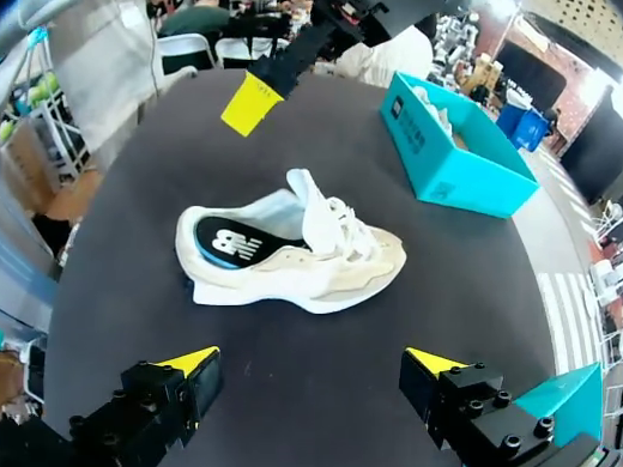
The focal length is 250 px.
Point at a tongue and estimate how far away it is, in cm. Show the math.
Location: (321, 229)
Edge pixels: (300, 168), (328, 253)
Size in pixels = √((328 - 300)² + (253 - 168)²) = 89 px
True size ≈ 8.7 cm
Depth = focal length × true size / size in pixels = 250 × 8.7 / 89 = 24.4 cm
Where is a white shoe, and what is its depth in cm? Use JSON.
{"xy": [297, 248], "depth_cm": 23.3}
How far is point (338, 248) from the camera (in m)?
0.265
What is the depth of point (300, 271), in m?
0.251
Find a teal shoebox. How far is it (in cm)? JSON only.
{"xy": [485, 179], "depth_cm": 38.6}
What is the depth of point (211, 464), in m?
0.207
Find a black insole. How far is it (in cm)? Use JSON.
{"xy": [228, 242], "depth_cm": 25.0}
